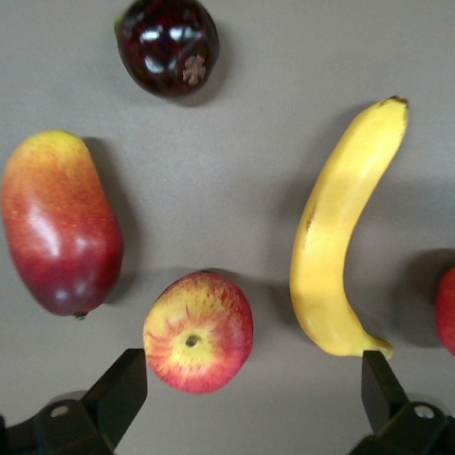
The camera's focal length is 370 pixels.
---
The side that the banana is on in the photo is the right.
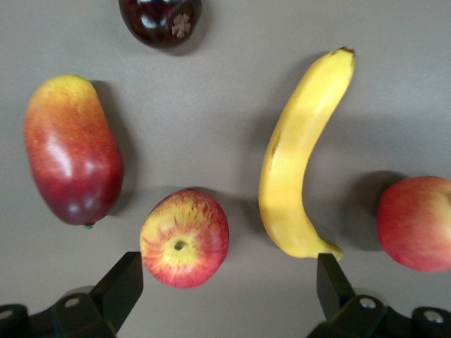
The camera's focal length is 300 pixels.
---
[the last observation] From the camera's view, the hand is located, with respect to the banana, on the left.
